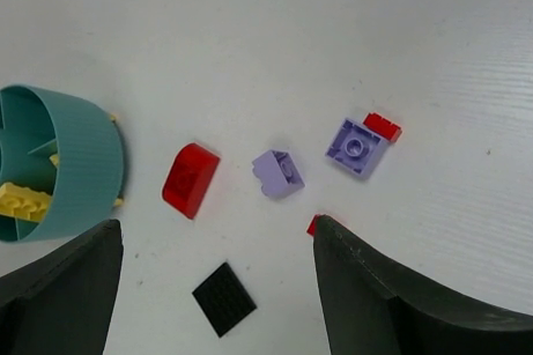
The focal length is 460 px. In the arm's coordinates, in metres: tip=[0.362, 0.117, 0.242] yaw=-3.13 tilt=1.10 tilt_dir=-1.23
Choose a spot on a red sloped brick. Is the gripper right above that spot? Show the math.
Red sloped brick: pixel (191, 178)
Going straight down, the gripper lands at: (385, 227)
Gap right in the image: about -0.159 m
Gap up in the image: about 0.044 m
Image right, in the arm's axes = (cos(yaw), sin(yaw)) = (cos(-3.13), sin(-3.13)) = (-1.000, -0.012)
Image up, in the arm's axes = (-sin(yaw), cos(yaw)) = (0.012, -1.000)
Move = gap right * image right + gap up * image up = -0.159 * (-1.000, -0.012) + 0.044 * (0.012, -1.000) = (0.160, -0.042) m
Goal = tip + move = (0.362, 0.117) + (0.160, -0.042) = (0.522, 0.075) m
Length of the move = sqrt(0.160^2 + (-0.042)^2) = 0.165 m
Lined up (within 0.02 m)? 0.165 >= 0.02, so no
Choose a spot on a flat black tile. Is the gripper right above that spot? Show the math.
Flat black tile: pixel (222, 297)
Going straight down, the gripper lands at: (385, 227)
Gap right in the image: about -0.143 m
Gap up in the image: about -0.059 m
Image right, in the arm's axes = (cos(yaw), sin(yaw)) = (cos(-3.13), sin(-3.13)) = (-1.000, -0.012)
Image up, in the arm's axes = (-sin(yaw), cos(yaw)) = (0.012, -1.000)
Move = gap right * image right + gap up * image up = -0.143 * (-1.000, -0.012) + (-0.059) * (0.012, -1.000) = (0.142, 0.061) m
Goal = tip + move = (0.362, 0.117) + (0.142, 0.061) = (0.504, 0.178) m
Length of the move = sqrt(0.142^2 + 0.061^2) = 0.155 m
Lined up (within 0.02 m)? 0.155 >= 0.02, so no
